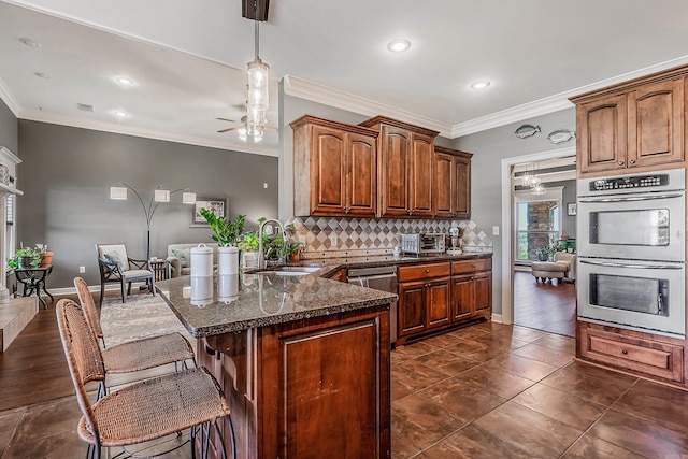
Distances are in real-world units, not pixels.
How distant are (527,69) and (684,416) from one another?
3.00 metres

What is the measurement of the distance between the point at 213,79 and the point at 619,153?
13.7 ft

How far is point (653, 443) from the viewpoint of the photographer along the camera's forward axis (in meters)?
1.89

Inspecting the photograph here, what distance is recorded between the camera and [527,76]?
343 centimetres

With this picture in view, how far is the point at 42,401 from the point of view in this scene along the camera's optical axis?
90.7 inches

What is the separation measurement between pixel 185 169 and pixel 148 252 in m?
1.79

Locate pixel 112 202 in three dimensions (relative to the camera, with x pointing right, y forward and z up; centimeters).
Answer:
(-424, 617, 49)

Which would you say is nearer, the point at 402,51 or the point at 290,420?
the point at 290,420

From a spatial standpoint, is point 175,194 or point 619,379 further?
point 175,194

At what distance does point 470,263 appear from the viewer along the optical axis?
4.17 m

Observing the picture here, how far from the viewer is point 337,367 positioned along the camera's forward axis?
1.34m

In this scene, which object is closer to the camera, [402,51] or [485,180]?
[402,51]

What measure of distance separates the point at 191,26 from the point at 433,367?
3.41m

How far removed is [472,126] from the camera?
15.9 ft

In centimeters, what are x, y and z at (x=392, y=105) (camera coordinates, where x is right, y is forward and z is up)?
(62, 423, 155)

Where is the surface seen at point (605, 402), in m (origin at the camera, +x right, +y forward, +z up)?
(1.82, 2.34, -1.20)

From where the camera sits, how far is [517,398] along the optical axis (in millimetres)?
2395

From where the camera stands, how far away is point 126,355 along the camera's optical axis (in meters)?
1.60

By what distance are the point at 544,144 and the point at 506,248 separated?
4.48 ft

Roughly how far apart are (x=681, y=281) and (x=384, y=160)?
2675 mm

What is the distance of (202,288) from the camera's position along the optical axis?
1.48 metres

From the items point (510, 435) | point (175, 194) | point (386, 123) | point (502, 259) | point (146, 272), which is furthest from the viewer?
point (175, 194)

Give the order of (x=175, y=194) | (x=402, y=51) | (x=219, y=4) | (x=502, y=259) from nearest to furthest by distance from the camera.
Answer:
(x=219, y=4) → (x=402, y=51) → (x=502, y=259) → (x=175, y=194)
